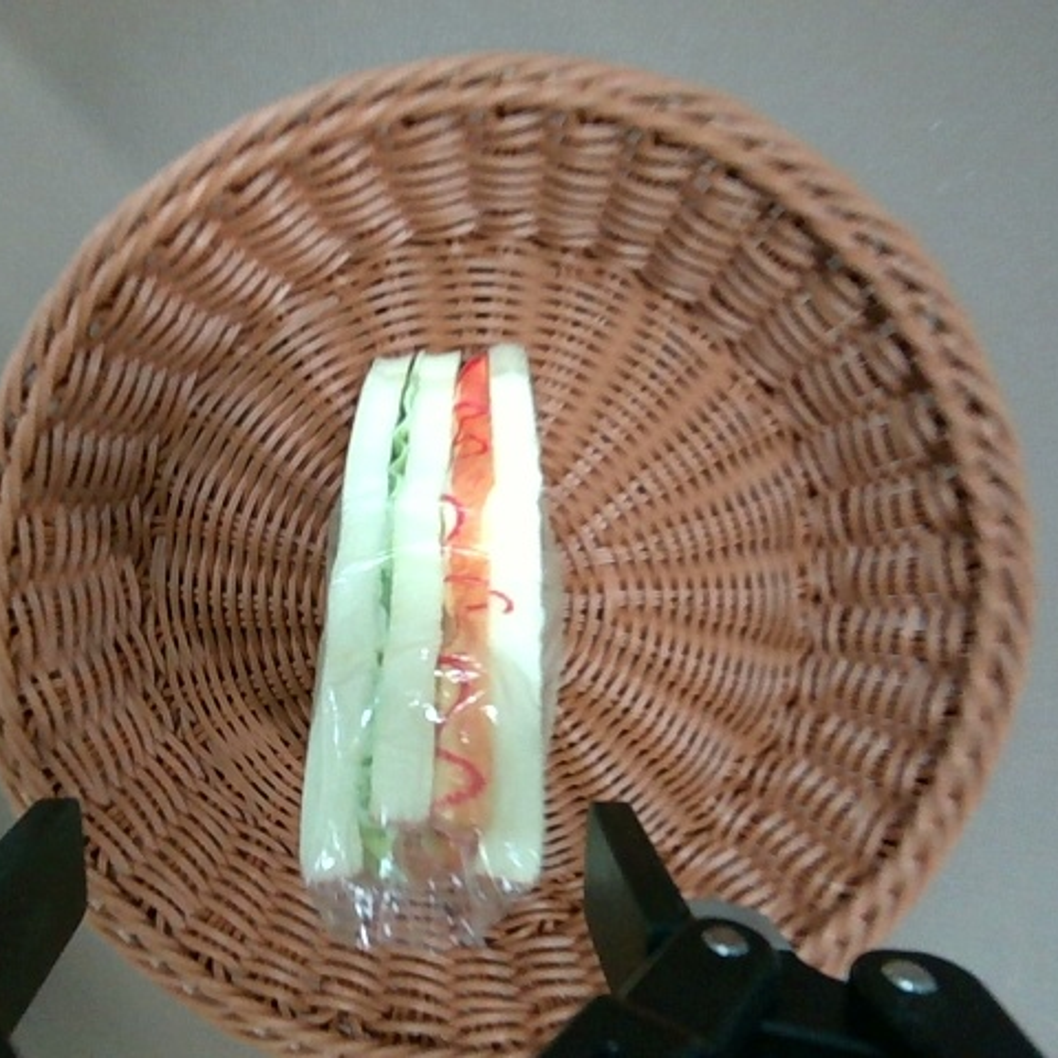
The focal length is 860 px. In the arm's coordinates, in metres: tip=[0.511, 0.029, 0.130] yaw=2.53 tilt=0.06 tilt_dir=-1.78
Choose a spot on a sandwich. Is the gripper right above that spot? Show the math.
Sandwich: pixel (433, 640)
Going straight down, the gripper lands at: (344, 798)
Gap right in the picture ≈ 0.018 m
Gap up in the picture ≈ 0.028 m
Picture right, in the arm's axes = (cos(yaw), sin(yaw)) = (cos(2.53), sin(2.53)) = (-0.819, 0.574)
Picture up, in the arm's axes = (-sin(yaw), cos(yaw)) = (-0.574, -0.819)
Move = gap right × picture right + gap up × picture up = 0.018 × (-0.819, 0.574) + 0.028 × (-0.574, -0.819) = (-0.031, -0.013) m
Target = tip + move = (0.511, 0.029) + (-0.031, -0.013) = (0.480, 0.016) m
Distance to move = √((-0.031)² + (-0.013)²) = 0.034 m
Lined up (within 0.02 m)? 0.034 ≥ 0.02, so no
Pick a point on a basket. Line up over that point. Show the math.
Basket: pixel (752, 554)
Going straight down, the gripper lands at: (344, 798)
Gap right in the picture ≈ 0.121 m
Gap up in the picture ≈ 0.035 m
Picture right, in the arm's axes = (cos(yaw), sin(yaw)) = (cos(2.53), sin(2.53)) = (-0.819, 0.574)
Picture up, in the arm's axes = (-sin(yaw), cos(yaw)) = (-0.574, -0.819)
Move = gap right × picture right + gap up × picture up = 0.121 × (-0.819, 0.574) + 0.035 × (-0.574, -0.819) = (-0.119, 0.041) m
Target = tip + move = (0.511, 0.029) + (-0.119, 0.041) = (0.392, 0.070) m
Distance to move = √((-0.119)² + 0.041²) = 0.126 m
Lined up before moving (within 0.02 m)? 0.126 ≥ 0.02, so no
